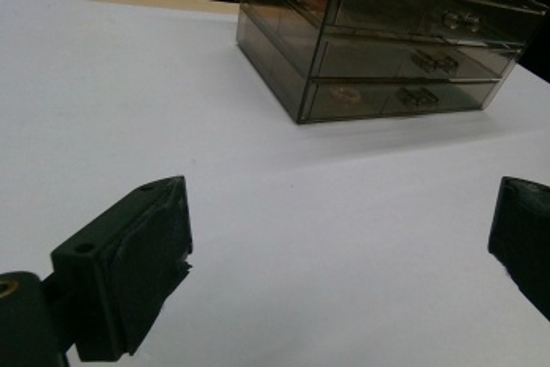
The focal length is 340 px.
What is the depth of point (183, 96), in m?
0.24
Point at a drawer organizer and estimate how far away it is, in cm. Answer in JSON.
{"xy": [385, 55], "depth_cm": 24.6}
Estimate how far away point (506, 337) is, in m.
0.17
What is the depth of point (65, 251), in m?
0.06
